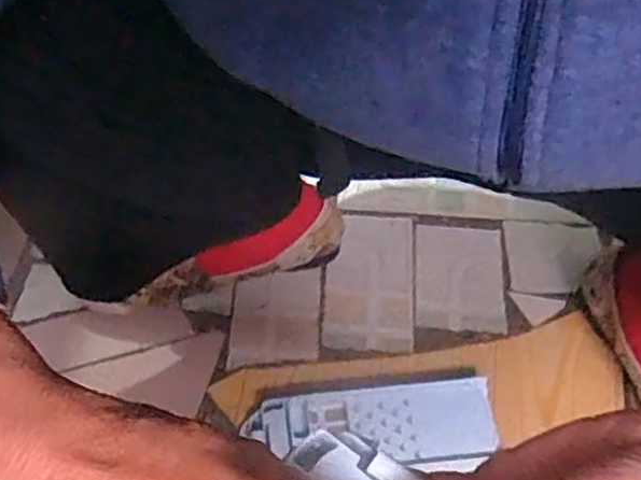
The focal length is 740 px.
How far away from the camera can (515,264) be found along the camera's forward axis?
0.674 meters

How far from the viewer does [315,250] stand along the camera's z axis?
642mm

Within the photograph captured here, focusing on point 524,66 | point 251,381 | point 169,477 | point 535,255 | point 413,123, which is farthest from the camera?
point 535,255

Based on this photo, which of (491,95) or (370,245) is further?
(370,245)

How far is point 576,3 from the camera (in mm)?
206

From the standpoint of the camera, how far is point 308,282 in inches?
25.89

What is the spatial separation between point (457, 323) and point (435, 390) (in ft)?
0.252

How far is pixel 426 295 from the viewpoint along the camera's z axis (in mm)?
661

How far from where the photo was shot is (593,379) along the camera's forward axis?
614 millimetres

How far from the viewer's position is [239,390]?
60.0cm

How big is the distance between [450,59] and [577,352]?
1.498ft

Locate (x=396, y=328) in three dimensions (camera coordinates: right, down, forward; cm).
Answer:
(6.4, 7.6, 63.9)

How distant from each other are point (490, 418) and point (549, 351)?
86 millimetres

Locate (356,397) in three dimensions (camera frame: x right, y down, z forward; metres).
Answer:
(0.027, 0.124, 0.590)

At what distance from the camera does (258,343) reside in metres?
0.625

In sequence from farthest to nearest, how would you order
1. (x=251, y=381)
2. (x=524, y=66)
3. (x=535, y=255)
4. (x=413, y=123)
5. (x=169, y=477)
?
(x=535, y=255) → (x=251, y=381) → (x=413, y=123) → (x=524, y=66) → (x=169, y=477)

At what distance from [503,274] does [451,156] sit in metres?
0.432

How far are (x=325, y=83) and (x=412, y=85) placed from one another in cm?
3.1

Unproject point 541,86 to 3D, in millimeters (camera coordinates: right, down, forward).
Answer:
(65, -46, 224)

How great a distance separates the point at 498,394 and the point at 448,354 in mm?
49

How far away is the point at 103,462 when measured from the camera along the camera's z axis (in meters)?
0.199

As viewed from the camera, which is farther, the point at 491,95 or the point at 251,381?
the point at 251,381

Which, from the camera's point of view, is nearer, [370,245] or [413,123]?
[413,123]
